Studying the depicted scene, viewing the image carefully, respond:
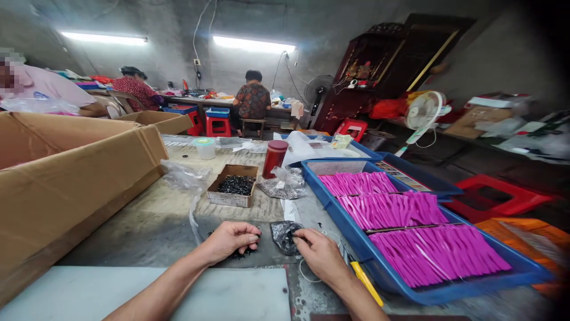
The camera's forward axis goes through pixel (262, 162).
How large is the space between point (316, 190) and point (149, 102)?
8.191 ft

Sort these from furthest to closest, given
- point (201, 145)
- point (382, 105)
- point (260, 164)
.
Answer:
point (382, 105)
point (260, 164)
point (201, 145)

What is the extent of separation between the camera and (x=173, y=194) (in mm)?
419

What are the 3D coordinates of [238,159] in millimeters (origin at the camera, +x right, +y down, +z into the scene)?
(-109, -16, 631)

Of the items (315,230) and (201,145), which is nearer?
(315,230)

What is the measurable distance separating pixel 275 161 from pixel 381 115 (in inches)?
90.61

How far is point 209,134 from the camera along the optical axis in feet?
6.82

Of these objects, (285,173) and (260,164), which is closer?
(285,173)

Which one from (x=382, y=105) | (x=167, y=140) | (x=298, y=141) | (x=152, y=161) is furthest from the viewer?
(x=382, y=105)

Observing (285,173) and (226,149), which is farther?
(226,149)

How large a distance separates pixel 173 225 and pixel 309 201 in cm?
37.8

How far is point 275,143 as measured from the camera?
1.346ft

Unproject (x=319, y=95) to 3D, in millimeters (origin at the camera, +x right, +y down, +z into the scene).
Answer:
(847, -1324, 2064)

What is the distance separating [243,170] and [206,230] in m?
0.25

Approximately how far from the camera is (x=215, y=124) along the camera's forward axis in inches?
98.56

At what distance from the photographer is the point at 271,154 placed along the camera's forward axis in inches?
16.88

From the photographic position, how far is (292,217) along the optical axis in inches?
14.61

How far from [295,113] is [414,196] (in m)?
2.11

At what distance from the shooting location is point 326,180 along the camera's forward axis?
0.46 metres

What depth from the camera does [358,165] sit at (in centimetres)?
57.2

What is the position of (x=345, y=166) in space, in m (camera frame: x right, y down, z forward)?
(0.333, 0.021, 0.556)

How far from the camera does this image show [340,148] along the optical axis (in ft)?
2.56

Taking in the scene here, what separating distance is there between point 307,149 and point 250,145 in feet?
0.99
